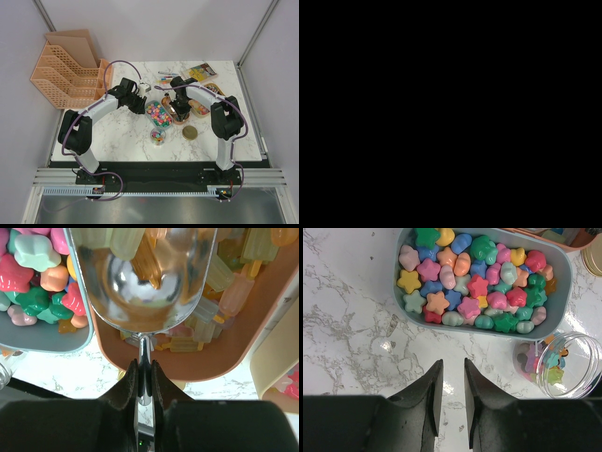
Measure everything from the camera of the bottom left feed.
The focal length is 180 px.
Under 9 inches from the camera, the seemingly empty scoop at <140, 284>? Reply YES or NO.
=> YES
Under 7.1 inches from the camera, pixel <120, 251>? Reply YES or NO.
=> YES
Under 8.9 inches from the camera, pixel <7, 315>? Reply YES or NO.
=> YES
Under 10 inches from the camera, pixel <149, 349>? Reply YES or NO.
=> YES
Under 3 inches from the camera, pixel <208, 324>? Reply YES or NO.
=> NO
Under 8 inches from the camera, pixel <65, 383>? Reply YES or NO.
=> NO
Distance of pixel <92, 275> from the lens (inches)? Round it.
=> 3 inches
